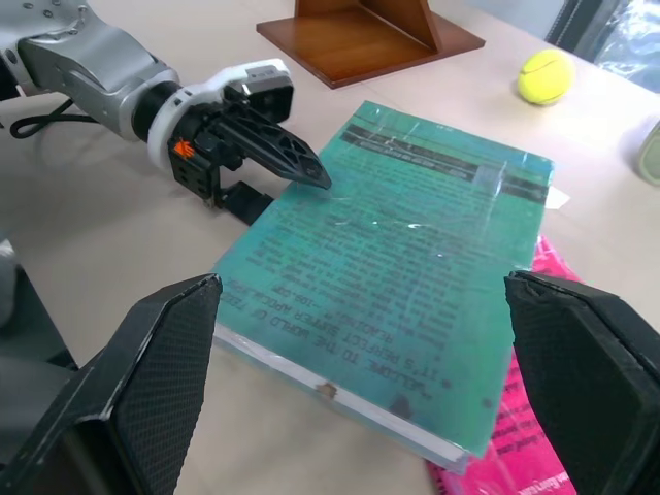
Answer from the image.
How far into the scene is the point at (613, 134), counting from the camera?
Roughly 48.7 centimetres.
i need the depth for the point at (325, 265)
22.7 centimetres, roughly.
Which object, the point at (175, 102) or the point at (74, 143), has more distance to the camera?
The point at (74, 143) is more distant.
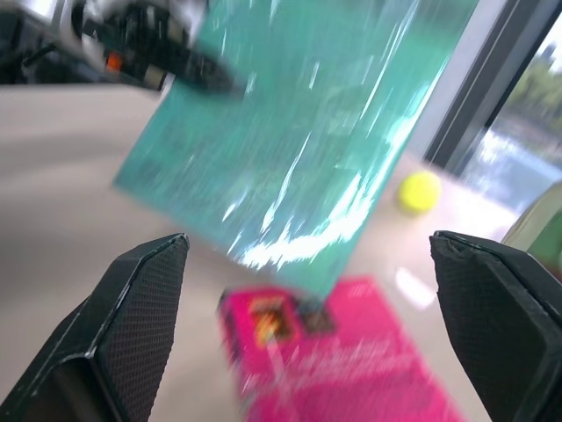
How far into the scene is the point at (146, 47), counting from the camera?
Roughly 24.3 centimetres.
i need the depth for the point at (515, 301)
6.5 centimetres, roughly.
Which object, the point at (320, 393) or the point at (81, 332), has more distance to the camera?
The point at (320, 393) is more distant.
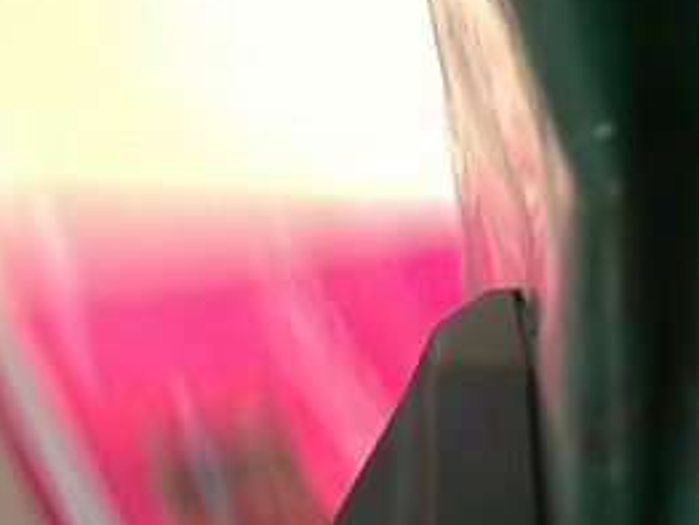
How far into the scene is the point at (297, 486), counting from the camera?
Roughly 27.7 centimetres.
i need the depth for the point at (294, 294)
32.8 centimetres, roughly.
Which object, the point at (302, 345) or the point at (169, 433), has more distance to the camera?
The point at (302, 345) is more distant.
